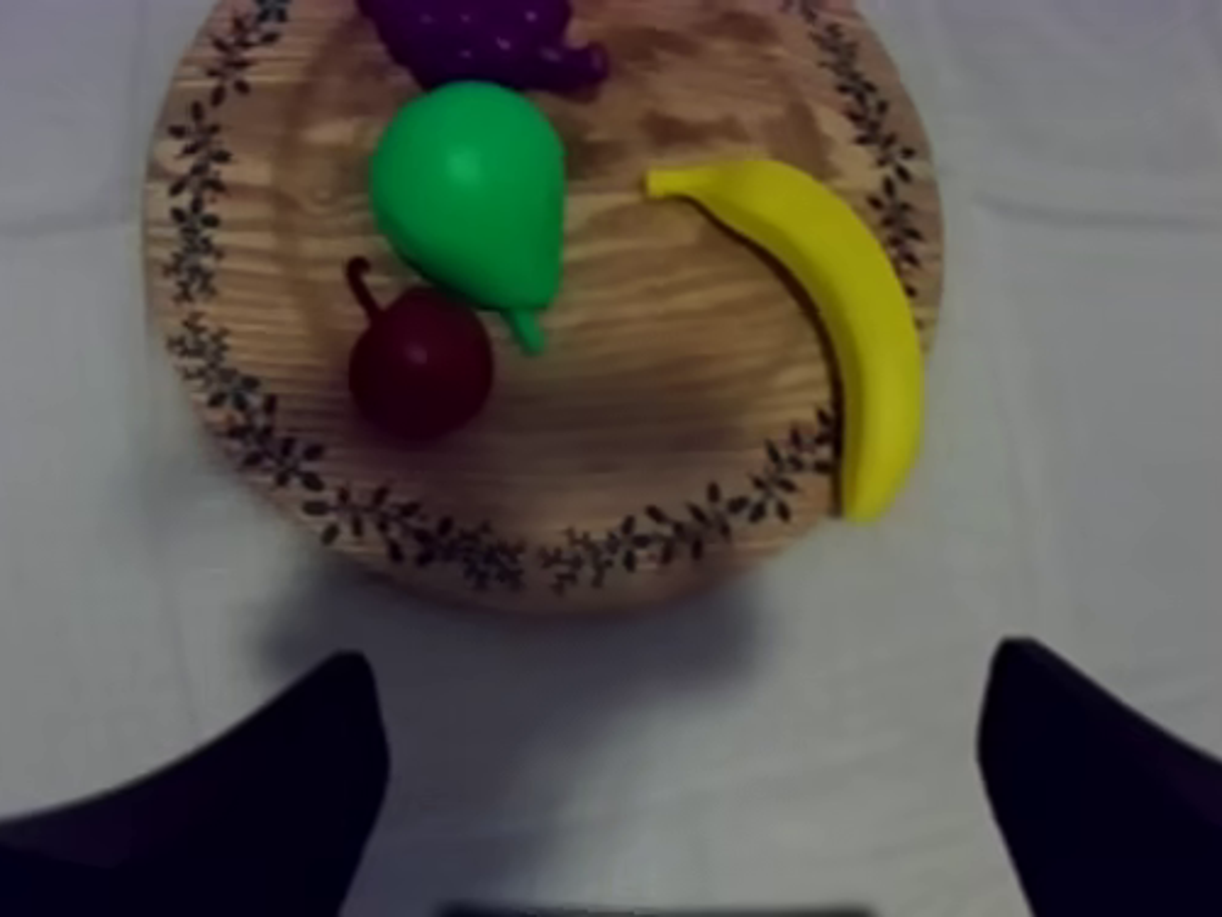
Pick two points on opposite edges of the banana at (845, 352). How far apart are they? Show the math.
Actual size ~ 12.5 cm
Edge pixels: (731, 165), (914, 465)
Size in the image = sqrt((914 - 731)**2 + (465 - 165)**2) = 351 px
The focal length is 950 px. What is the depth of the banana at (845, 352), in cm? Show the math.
Distance = focal length * actual size / size in the image = 950 * 12.5 / 351 = 33.8 cm
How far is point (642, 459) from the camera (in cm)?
32.8
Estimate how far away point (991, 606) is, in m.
0.374
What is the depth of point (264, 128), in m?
0.294
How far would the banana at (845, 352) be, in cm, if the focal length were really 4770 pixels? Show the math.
Distance = focal length * actual size / size in the image = 4770 * 12.5 / 351 = 169.9 cm
